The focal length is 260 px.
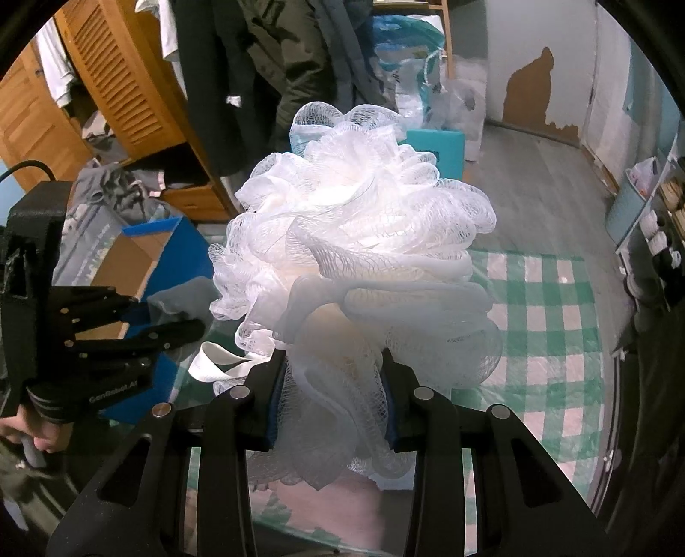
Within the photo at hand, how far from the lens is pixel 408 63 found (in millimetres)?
340

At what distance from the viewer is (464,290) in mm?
110

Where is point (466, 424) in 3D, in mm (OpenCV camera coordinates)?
(41, 45, 64)

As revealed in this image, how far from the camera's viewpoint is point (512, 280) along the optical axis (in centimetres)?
29.7

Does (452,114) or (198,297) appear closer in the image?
(198,297)

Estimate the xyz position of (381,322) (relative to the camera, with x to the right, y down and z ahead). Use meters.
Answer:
(0.021, 0.019, 0.107)

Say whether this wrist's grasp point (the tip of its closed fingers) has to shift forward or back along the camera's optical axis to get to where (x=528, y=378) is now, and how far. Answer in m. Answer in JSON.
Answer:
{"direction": "forward", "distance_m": 0.106}

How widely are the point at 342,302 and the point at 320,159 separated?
0.07 m

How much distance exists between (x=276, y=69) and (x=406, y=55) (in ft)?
0.96

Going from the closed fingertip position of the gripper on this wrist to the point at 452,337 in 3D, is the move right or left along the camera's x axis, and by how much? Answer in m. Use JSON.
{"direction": "right", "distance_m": 0.054}

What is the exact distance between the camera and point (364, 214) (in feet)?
0.37

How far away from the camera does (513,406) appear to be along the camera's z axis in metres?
0.23

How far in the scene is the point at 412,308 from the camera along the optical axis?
0.11 metres

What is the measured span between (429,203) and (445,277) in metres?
0.04

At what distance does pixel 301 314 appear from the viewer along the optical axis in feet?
0.35

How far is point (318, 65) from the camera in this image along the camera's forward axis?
35.2cm

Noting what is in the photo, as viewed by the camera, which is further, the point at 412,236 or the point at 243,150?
the point at 243,150

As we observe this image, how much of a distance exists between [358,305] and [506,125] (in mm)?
1666

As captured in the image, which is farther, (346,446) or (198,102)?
(198,102)

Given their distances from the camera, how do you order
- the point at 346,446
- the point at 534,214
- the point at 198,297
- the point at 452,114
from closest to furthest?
the point at 346,446, the point at 198,297, the point at 452,114, the point at 534,214

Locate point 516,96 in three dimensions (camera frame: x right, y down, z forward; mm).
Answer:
(1001, -979, 909)

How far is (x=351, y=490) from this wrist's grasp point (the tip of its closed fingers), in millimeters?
163

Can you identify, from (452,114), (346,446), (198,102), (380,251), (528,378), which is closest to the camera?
(346,446)

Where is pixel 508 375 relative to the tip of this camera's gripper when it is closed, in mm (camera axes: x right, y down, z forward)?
(209, 81, 118)

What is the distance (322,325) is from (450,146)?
0.46m

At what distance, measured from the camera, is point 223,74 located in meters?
0.45

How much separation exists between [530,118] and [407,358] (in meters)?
1.69
